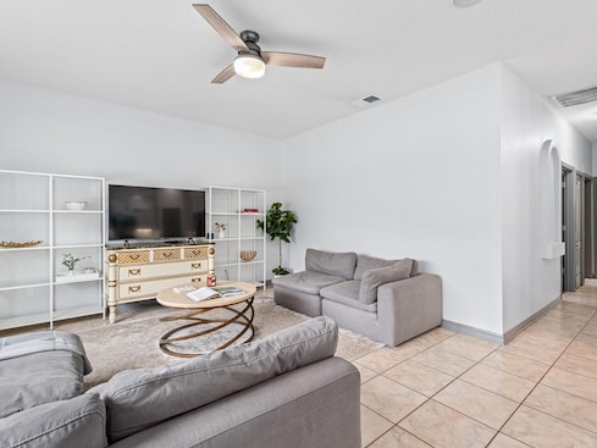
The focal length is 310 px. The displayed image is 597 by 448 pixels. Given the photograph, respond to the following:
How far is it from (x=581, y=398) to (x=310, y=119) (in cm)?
438

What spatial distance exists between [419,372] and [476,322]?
117 centimetres

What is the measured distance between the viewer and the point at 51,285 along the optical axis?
3.60m

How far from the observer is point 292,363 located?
127 cm

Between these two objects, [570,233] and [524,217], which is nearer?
[524,217]

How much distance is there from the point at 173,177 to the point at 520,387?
4.82 meters

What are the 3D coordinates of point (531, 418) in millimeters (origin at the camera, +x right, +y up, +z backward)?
(1495, -1244, -1952)

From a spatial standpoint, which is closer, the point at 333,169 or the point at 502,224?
the point at 502,224

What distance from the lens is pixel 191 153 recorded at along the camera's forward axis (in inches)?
197

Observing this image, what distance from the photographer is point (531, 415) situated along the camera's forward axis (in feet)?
6.48

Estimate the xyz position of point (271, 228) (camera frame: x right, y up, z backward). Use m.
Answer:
(-0.49, -0.09, -5.67)

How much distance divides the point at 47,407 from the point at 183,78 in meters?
3.49

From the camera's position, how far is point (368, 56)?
3.02 m

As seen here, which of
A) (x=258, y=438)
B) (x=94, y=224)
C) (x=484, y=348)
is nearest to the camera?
(x=258, y=438)

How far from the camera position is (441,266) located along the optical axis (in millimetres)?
3582

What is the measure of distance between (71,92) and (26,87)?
44 cm

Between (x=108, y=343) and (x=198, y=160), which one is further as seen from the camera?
(x=198, y=160)

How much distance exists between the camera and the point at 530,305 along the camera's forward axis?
3.58 metres

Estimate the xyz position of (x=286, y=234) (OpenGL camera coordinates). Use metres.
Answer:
(-0.22, -0.21, -5.72)

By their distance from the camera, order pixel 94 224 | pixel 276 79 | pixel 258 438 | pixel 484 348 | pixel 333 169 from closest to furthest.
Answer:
1. pixel 258 438
2. pixel 484 348
3. pixel 276 79
4. pixel 94 224
5. pixel 333 169

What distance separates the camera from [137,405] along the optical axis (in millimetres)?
921

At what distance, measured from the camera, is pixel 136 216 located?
4249 millimetres

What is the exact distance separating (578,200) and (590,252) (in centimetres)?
140
